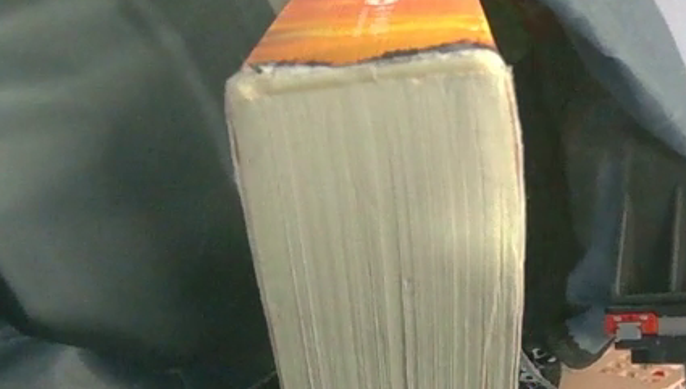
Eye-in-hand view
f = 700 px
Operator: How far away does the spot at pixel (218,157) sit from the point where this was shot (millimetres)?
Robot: 357 millimetres
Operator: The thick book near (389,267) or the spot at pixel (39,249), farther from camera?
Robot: the spot at pixel (39,249)
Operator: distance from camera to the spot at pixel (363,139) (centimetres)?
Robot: 6.3 centimetres
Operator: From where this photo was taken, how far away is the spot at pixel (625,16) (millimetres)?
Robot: 266 millimetres
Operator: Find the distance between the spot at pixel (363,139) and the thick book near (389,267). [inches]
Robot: 0.5 inches
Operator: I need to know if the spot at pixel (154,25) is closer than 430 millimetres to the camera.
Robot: yes
